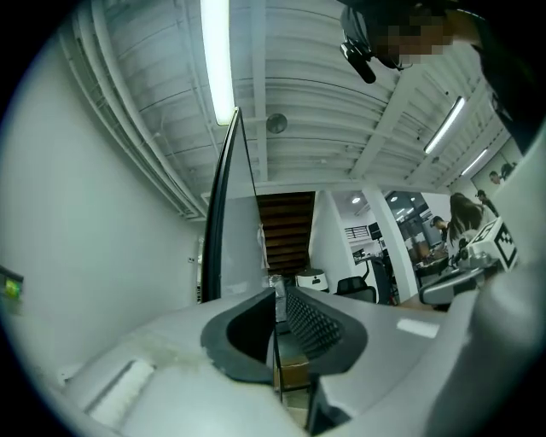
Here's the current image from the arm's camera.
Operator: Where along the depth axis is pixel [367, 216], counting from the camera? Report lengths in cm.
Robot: About 361.9 cm from the camera.
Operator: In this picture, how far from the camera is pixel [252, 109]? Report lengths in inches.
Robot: I'd estimate 45.4 in.
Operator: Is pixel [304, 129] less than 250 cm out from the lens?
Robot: Yes.
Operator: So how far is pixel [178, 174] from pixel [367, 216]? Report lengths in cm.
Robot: Looks like 490.2 cm.
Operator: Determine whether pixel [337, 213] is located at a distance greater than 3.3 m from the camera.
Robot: No.
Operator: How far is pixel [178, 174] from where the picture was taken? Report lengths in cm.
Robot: The depth is 168.3 cm.
